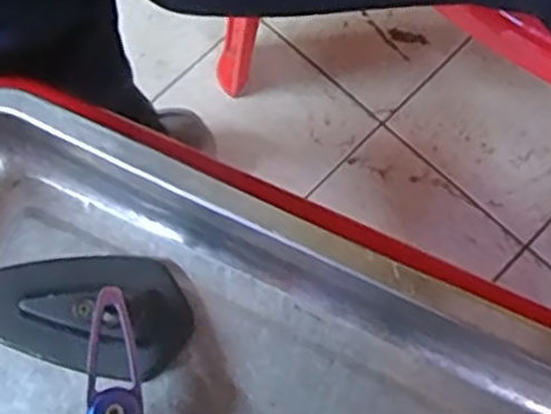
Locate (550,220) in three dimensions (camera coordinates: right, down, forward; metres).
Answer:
(0.290, 0.015, 0.820)

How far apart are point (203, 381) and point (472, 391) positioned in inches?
4.95

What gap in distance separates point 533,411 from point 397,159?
0.511 meters

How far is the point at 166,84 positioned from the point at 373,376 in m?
0.584

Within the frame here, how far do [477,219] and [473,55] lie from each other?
0.194 m

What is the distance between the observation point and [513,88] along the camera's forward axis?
0.868m

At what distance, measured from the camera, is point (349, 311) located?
362 mm

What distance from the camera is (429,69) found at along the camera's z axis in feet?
2.869

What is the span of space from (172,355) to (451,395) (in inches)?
5.22

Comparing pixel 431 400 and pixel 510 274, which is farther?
pixel 510 274

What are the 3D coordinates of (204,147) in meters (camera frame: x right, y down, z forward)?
(-0.071, -0.060, 0.769)

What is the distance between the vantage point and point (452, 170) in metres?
0.834

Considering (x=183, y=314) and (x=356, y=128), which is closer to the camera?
(x=183, y=314)

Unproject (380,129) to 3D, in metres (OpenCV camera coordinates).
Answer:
(0.115, -0.085, 0.851)

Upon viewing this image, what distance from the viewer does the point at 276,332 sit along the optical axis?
36.5 centimetres

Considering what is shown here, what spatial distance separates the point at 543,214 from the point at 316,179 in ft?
0.797

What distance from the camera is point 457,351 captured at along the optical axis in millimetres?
354

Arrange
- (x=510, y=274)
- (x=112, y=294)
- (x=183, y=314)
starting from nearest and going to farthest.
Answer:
(x=112, y=294) → (x=183, y=314) → (x=510, y=274)

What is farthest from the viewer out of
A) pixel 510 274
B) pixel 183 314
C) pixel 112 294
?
pixel 510 274

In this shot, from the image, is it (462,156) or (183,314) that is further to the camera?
(462,156)

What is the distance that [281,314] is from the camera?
36.6cm

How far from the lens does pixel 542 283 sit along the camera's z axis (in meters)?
0.797

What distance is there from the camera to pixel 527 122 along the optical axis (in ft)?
2.800
